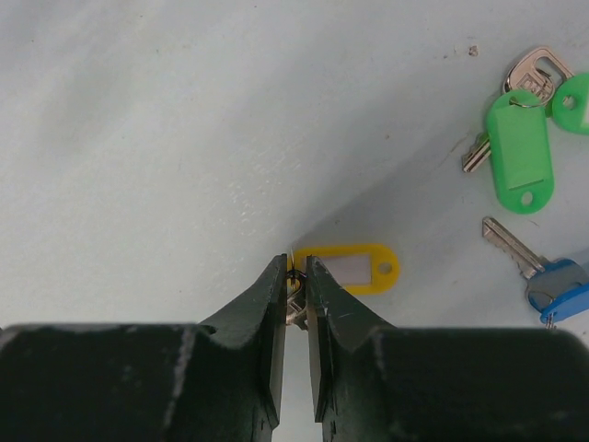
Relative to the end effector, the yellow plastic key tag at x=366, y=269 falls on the right.
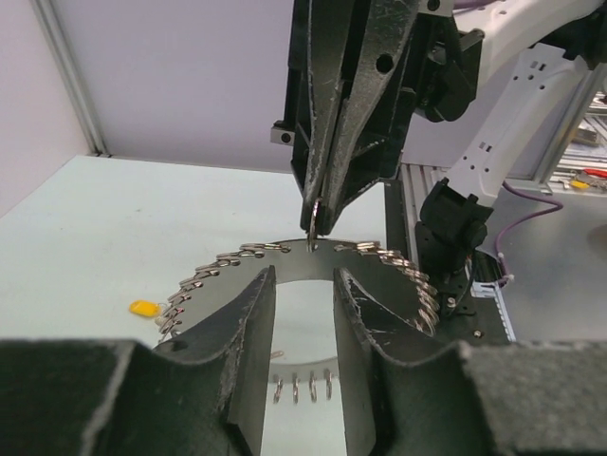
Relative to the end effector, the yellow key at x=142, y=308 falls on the left.
